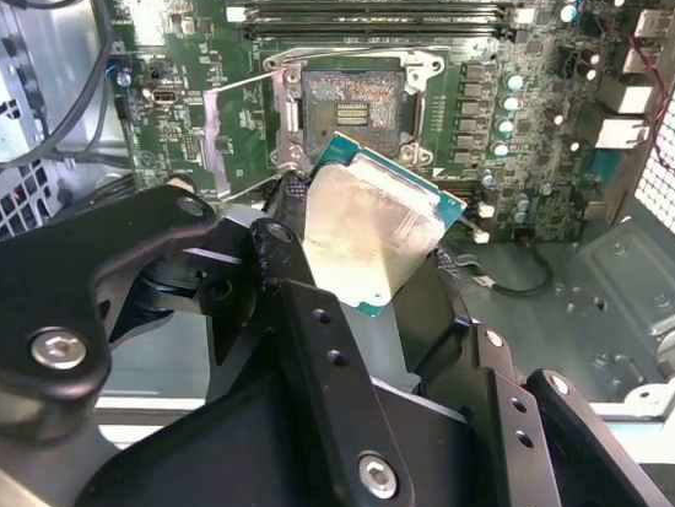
(1) Pixel x=287, y=432 is how far from the camera? Tell me briefly.
Solution: Approximately 6.9cm.
(2) Answer this for the image: pixel x=403, y=71 closer to the camera than pixel x=371, y=201?
Solution: nope
(3) I want to know how far pixel x=204, y=368 is from the camera. Tell me briefly.
Solution: Depth: 23.8cm.
